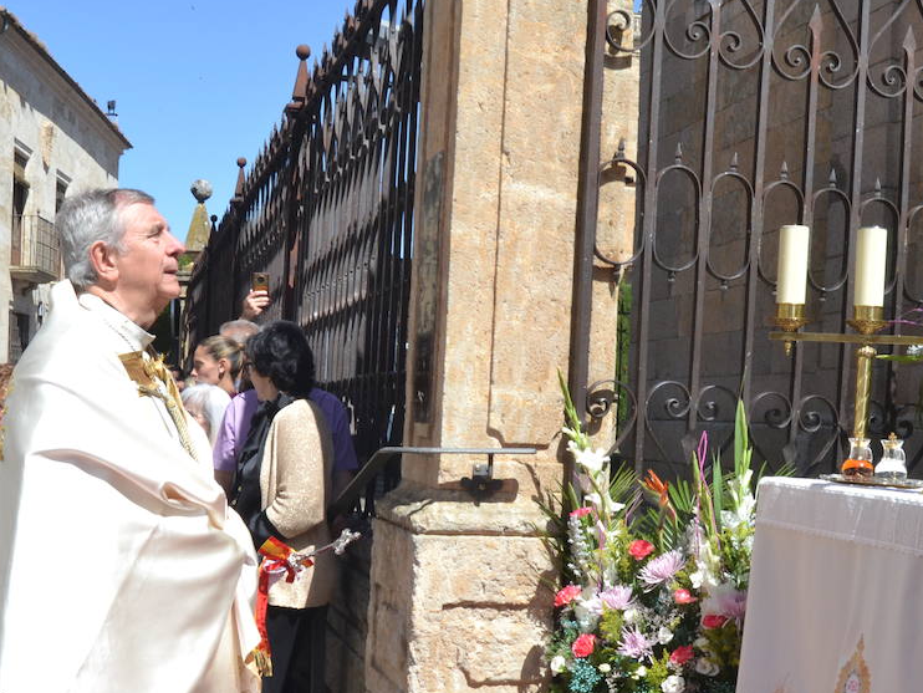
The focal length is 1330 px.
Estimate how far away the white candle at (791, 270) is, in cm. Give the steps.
Edge pixels: (795, 225), (791, 305)
Actual span: about 23.2 cm
Apparent span = sqrt((795 - 791)^2 + (305 - 225)^2) = 80 px
Depth = focal length * actual span / apparent span = 1330 * 23.2 / 80 = 385.7 cm
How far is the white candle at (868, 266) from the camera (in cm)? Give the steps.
Edge pixels: (872, 226), (870, 307)
Actual span: about 22.8 cm
Apparent span = sqrt((872 - 870)^2 + (307 - 226)^2) = 81 px
Depth = focal length * actual span / apparent span = 1330 * 22.8 / 81 = 374.4 cm
